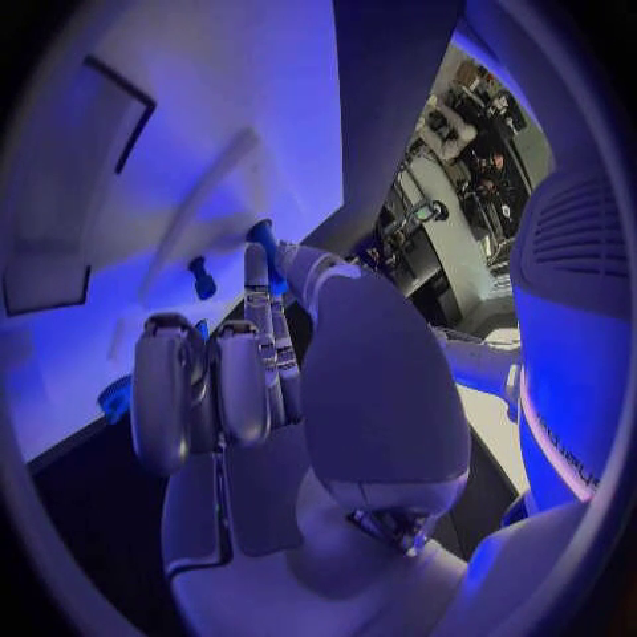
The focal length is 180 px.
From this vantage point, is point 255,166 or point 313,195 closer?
point 255,166

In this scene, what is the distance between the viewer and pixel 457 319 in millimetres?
2414

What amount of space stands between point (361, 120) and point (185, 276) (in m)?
0.153

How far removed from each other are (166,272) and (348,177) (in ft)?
0.564

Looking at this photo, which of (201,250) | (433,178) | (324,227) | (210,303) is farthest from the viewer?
(433,178)

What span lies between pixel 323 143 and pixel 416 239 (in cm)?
144.2

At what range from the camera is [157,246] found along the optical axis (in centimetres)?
7.0

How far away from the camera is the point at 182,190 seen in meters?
0.060

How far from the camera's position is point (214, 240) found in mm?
101

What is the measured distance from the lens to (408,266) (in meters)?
1.213

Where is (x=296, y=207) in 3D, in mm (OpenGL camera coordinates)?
(-16, 76, -146)

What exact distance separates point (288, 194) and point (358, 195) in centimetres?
14.0

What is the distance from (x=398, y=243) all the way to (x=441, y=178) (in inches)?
68.66

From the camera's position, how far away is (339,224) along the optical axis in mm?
271

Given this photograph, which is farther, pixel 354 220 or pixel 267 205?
pixel 354 220

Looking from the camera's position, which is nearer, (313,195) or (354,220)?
(313,195)

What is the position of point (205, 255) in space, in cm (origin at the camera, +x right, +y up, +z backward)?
(-7.3, 3.3, -10.4)

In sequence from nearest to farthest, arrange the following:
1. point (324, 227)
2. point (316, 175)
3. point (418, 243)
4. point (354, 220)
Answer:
1. point (316, 175)
2. point (324, 227)
3. point (354, 220)
4. point (418, 243)

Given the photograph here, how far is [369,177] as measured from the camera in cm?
19.0

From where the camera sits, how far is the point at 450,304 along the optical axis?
2.388 m

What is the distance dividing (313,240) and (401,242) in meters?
1.260

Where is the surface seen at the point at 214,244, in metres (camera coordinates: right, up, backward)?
(-0.065, 0.038, -0.103)

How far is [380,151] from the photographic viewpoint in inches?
5.97
